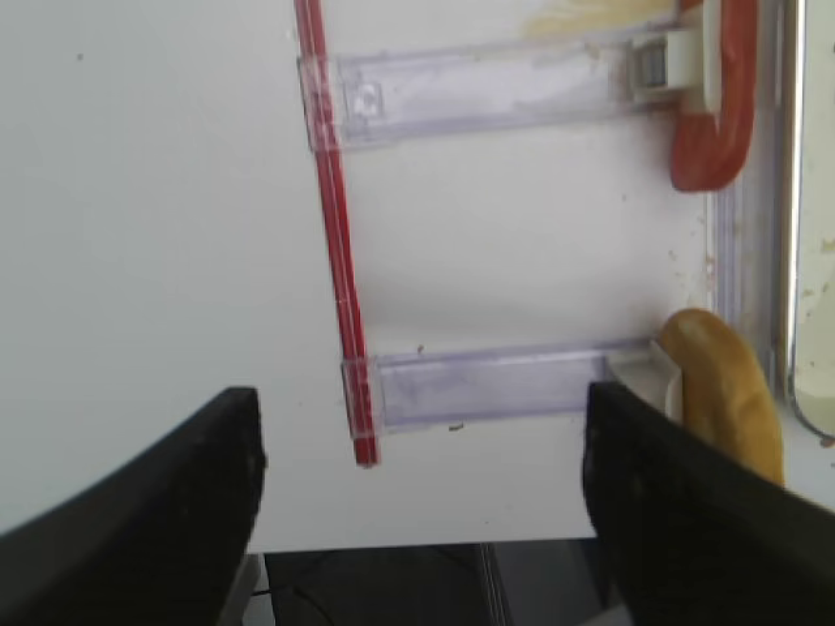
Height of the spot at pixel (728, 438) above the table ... 0.086 m
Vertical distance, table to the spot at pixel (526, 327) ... 0.000 m
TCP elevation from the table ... 0.169 m
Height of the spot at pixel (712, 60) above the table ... 0.047 m
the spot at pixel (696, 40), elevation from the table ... 0.044 m
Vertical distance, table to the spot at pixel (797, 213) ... 0.000 m
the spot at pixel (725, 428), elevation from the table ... 0.084 m
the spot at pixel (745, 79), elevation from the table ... 0.048 m
